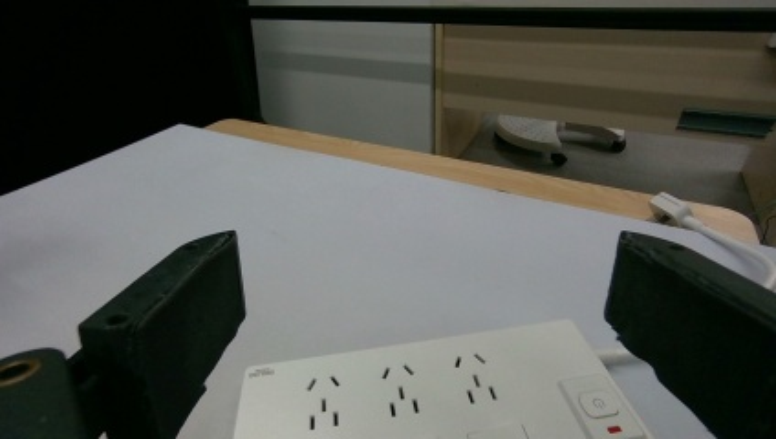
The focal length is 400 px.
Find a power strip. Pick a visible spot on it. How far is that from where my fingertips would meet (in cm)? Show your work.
Where the fingertips would meet: at (418, 249), depth ~ 11.2 cm
Power strip: at (515, 383), depth ~ 22.3 cm
Ahead = object depth - fingertip depth = 22.3 - 11.2 = 11.1 cm
Right of the fingertips ~ 6.4 cm
Down from the fingertips ~ 8.4 cm
Distance = sqrt(ahead**2 + right**2 + down**2) = sqrt(11.1**2 + 6.4**2 + 8.4**2) = 15.3 cm
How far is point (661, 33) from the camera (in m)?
1.110
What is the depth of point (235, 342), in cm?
28.6
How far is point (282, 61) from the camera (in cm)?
173.0
